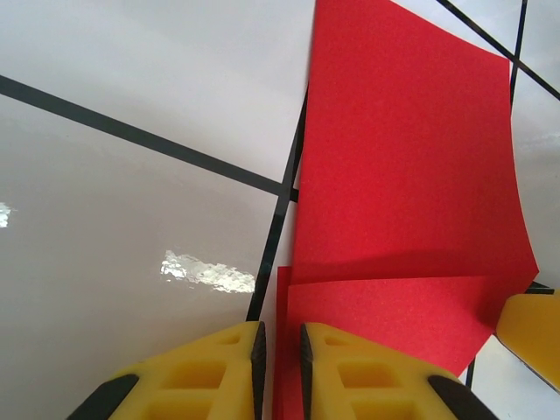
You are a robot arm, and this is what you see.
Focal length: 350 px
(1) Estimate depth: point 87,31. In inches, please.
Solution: 3.3 in
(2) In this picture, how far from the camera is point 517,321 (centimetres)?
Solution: 10.2 cm
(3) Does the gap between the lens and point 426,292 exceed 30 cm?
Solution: no
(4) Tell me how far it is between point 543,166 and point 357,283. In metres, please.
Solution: 0.129 m
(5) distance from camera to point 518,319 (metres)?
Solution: 0.102 m
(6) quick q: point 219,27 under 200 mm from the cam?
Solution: yes
